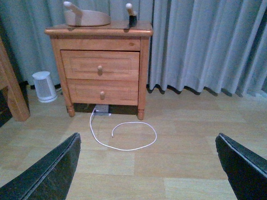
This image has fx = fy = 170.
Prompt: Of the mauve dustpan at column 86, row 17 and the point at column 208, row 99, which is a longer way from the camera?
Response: the point at column 208, row 99

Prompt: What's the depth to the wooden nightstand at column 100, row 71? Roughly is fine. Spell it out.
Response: eighty-three centimetres

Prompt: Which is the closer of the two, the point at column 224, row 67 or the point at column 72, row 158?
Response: the point at column 72, row 158

